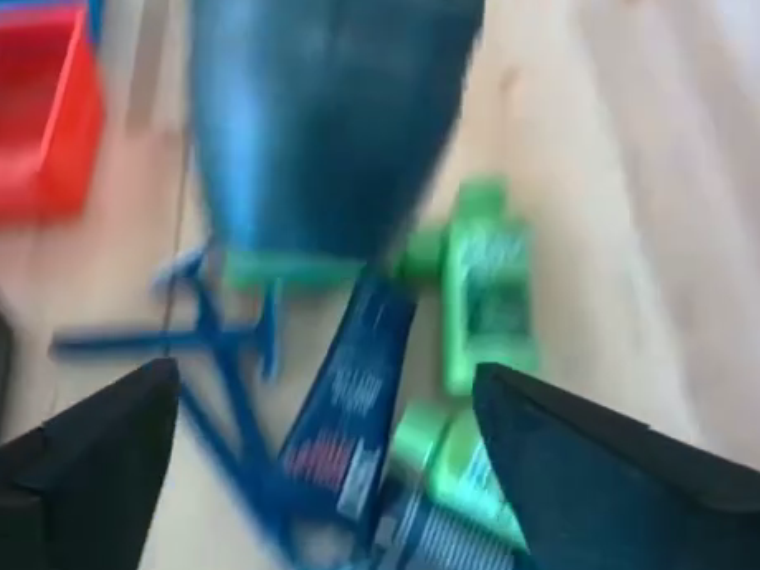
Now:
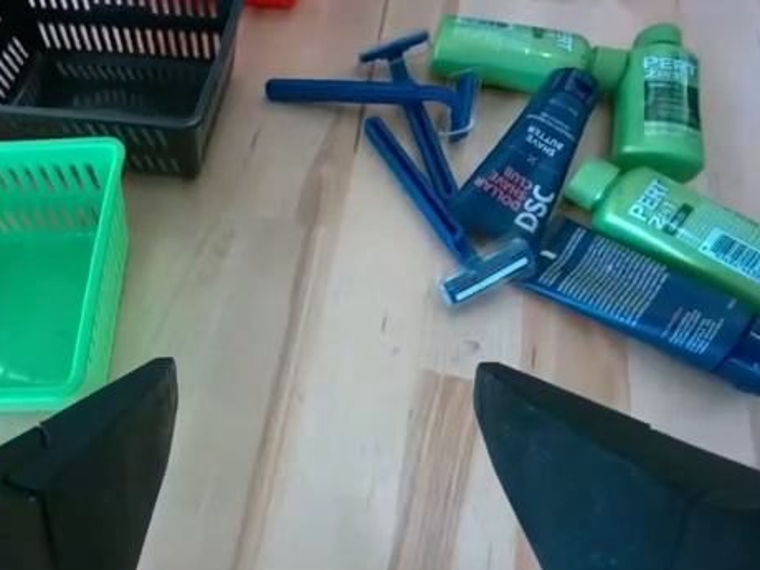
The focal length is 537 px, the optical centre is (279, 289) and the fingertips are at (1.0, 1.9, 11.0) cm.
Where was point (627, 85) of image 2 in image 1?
[447, 279]
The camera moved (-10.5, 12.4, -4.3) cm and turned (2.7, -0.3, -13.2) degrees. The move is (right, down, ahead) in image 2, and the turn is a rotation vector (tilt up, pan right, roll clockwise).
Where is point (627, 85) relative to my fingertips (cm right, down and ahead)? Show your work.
Same point in image 1: (447, 279)
Lens distortion: small
Without the rotation = (447, 279) rotated by (-2.7, 0.3, 13.2) degrees = (445, 343)
Parallax in y = 343 - 85 = 258 px
Pixels from centre = 343 - 289 = 54 px
Depth = (focal length * move down - pixels from centre * move ahead) / parallax = (537 * 12.4 - 54 * (-4.3)) / 258 = (6658.8 - (-232.2)) / 258 = 6891 / 258 = 26.7 cm
Right of the camera ≈ 17.5 cm
Down from the camera ≈ -10.3 cm
From the fingertips = (right, down, depth) - fingertips = (17.5, -10.3, 26.7) - (1.0, 1.9, 11.0) = (16.5, -12.2, 15.7) cm
Is that point where the fingertips would close? no
